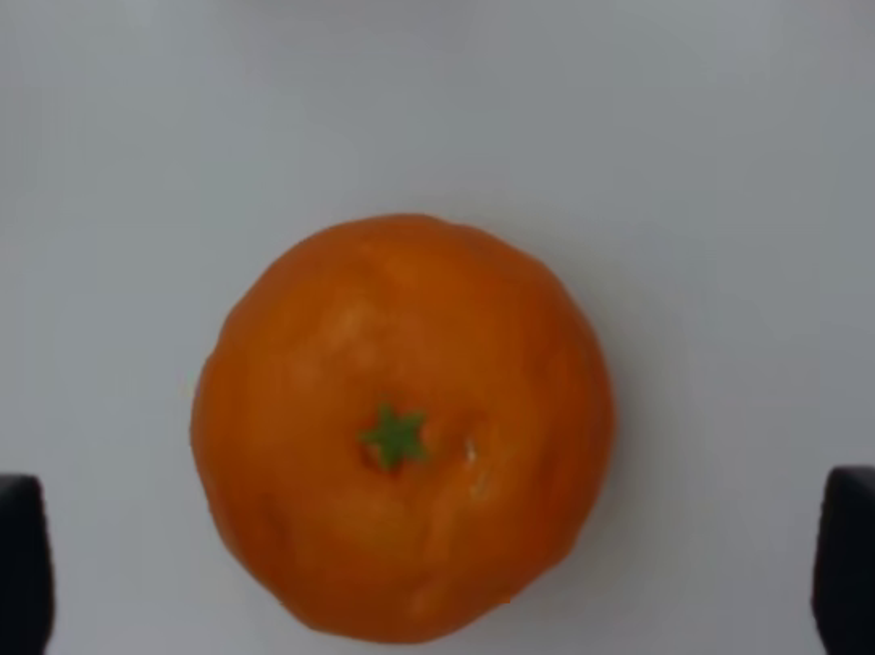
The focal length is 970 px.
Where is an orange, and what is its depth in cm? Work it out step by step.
Location: (404, 417)
Opposite edges: (234, 552), (567, 295)
Span in the image = √((567 - 234)² + (552 - 295)²) = 421 px
Real span ≈ 6.9 cm
Depth = focal length × real span / span in the image = 970 × 6.9 / 421 = 15.9 cm
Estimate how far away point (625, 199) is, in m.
0.20
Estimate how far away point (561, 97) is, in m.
0.20
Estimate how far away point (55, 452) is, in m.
0.21
